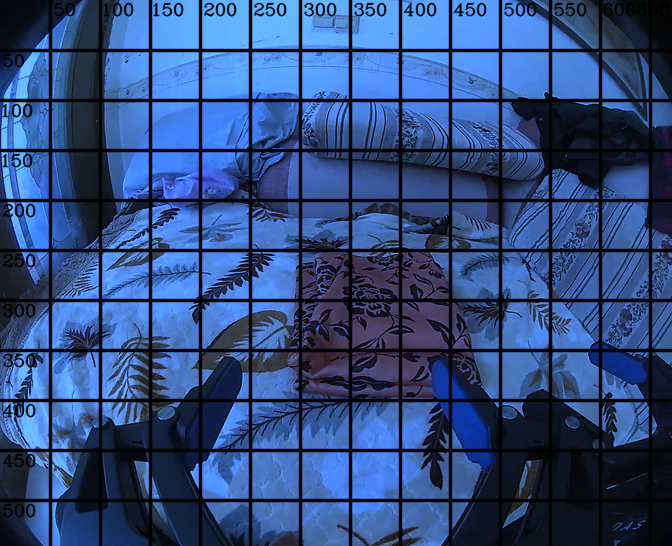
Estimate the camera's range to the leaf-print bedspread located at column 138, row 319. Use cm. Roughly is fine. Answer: 33 centimeters.
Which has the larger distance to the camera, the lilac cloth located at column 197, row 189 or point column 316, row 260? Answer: The lilac cloth located at column 197, row 189.
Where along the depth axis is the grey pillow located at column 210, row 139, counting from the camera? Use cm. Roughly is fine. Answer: 65 centimeters.
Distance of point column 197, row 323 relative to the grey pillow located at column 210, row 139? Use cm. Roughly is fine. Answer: 64 centimeters.
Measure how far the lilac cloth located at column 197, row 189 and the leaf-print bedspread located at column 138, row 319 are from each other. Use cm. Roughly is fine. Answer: 42 centimeters.
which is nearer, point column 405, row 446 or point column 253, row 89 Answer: Point column 405, row 446.
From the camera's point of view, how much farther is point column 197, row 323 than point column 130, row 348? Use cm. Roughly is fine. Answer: 8 centimeters.
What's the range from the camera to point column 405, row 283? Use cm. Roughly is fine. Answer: 40 centimeters.
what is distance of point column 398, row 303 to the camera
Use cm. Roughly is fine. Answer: 36 centimeters.
